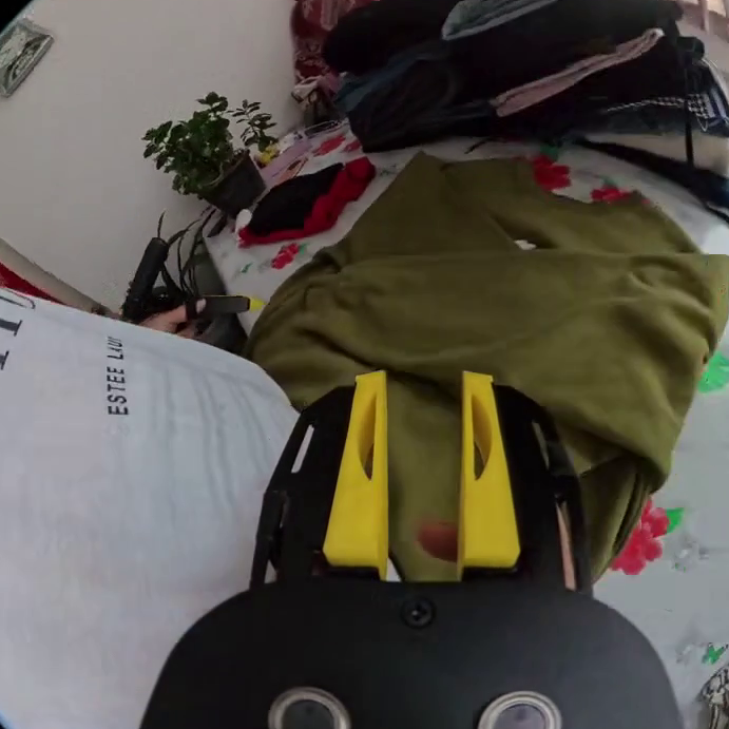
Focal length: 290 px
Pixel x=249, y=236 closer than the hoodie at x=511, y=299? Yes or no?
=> No
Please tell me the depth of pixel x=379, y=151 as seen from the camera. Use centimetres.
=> 78.6 cm
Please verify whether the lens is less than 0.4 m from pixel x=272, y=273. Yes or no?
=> No
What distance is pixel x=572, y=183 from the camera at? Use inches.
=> 16.7 in
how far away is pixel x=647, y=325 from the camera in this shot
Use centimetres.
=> 22.3 cm
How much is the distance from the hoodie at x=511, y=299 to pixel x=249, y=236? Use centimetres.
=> 80.4 cm
